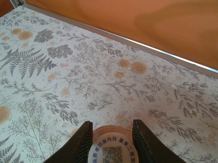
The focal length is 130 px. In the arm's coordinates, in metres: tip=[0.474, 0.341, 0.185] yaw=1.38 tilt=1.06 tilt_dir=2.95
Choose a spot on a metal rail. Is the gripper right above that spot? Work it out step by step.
Metal rail: at (162, 53)
Where the gripper would land: (112, 127)
Offset right in the image ≈ 0.147 m
Offset up in the image ≈ 0.247 m
Image right, in the arm's axes = (cos(yaw), sin(yaw)) = (cos(1.38), sin(1.38)) = (0.190, 0.982)
Image up, in the arm's axes = (-sin(yaw), cos(yaw)) = (-0.982, 0.190)
Move = offset right × image right + offset up × image up = 0.147 × (0.190, 0.982) + 0.247 × (-0.982, 0.190) = (-0.215, 0.191) m
Target = tip + move = (0.474, 0.341) + (-0.215, 0.191) = (0.259, 0.532) m
Distance to move = √((-0.215)² + 0.191²) = 0.288 m
Lined up (within 0.02 m)? 0.288 ≥ 0.02, so no
